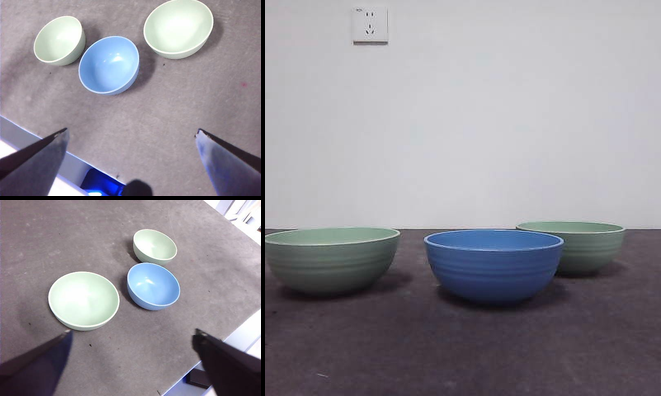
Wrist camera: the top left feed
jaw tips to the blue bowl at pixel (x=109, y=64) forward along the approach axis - 32.4 cm.
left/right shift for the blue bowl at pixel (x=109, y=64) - 5.6 cm to the left.
